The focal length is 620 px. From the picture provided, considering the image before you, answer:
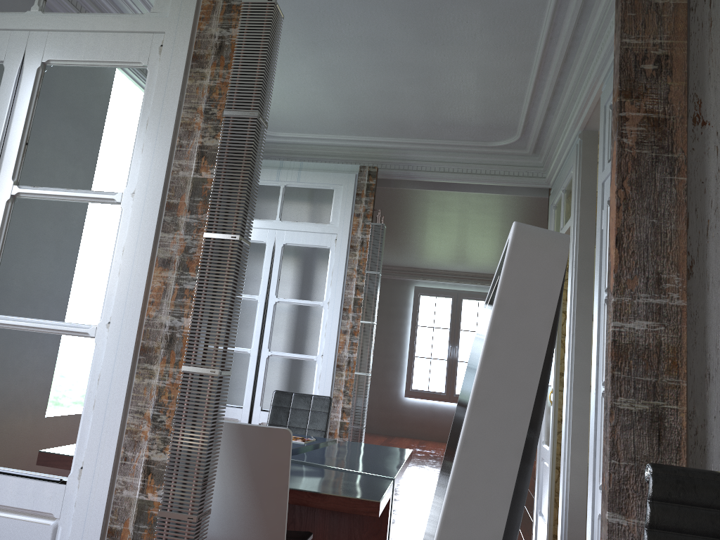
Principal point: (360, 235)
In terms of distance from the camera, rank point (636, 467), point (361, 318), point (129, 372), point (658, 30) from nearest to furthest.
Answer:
point (636, 467) → point (658, 30) → point (129, 372) → point (361, 318)

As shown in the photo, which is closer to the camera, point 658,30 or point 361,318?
point 658,30

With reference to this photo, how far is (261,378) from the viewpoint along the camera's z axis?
4952 millimetres

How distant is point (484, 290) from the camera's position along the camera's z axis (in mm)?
11312

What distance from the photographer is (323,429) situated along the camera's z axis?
4.20 m

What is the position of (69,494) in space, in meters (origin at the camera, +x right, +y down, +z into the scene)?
(-0.85, 0.76, 1.82)

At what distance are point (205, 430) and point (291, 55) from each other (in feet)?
8.95

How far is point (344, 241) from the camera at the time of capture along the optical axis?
508cm

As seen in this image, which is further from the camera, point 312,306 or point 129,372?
point 312,306

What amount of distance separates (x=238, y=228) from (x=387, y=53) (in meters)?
2.23

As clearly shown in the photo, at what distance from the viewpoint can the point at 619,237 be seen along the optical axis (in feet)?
5.36

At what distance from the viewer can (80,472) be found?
72.1 inches

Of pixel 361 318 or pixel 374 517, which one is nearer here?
pixel 374 517

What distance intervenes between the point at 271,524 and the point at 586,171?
2.90 metres

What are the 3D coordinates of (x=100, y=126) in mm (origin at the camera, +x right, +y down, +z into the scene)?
(-876, -367, 2098)

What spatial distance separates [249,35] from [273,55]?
0.10 m

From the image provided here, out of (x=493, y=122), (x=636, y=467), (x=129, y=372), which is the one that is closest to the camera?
(x=636, y=467)

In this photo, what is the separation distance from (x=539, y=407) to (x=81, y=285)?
1.98 meters

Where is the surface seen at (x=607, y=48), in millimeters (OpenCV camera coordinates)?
(1221, -922, 3068)

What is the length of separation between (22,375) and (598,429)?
2.39 metres

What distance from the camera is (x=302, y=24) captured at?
353 cm

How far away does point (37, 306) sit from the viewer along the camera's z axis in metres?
1.99

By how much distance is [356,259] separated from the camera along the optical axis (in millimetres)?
5039
